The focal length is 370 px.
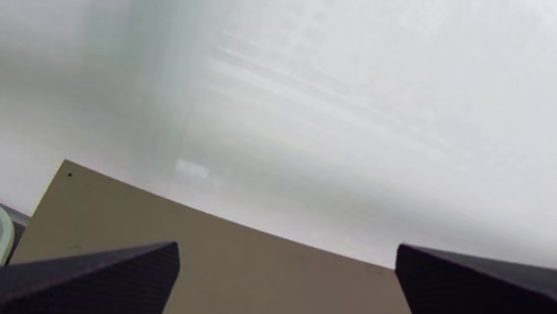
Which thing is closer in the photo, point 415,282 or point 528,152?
point 415,282

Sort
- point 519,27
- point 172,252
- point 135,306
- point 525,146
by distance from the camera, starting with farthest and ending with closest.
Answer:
point 525,146 > point 519,27 > point 172,252 > point 135,306

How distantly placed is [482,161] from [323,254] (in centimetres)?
32.2

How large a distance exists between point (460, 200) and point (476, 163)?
0.093 metres

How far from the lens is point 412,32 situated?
0.399m

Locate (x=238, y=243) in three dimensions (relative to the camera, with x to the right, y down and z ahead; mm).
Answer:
(-66, 142, 591)

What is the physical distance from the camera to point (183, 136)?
0.531m

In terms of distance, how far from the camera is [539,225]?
64.7 centimetres

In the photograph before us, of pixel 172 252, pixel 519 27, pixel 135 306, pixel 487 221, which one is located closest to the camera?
pixel 135 306

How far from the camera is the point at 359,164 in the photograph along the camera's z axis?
55.2 centimetres

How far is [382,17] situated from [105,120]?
0.417 m

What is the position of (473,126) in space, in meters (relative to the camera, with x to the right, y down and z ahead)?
(0.288, -0.046, 0.487)

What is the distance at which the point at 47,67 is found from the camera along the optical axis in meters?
0.450

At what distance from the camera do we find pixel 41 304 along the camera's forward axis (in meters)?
0.047

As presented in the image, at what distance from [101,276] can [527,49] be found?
51.8 centimetres

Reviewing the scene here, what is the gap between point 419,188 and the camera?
584 millimetres

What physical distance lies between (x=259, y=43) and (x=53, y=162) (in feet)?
1.467

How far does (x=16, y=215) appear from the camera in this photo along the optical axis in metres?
0.697

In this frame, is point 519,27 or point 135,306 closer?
point 135,306

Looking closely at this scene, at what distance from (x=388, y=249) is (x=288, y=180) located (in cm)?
28.6

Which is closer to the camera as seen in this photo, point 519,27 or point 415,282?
point 415,282

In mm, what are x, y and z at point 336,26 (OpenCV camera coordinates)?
(67, -152, 403)

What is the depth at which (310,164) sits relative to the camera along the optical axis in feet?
1.825
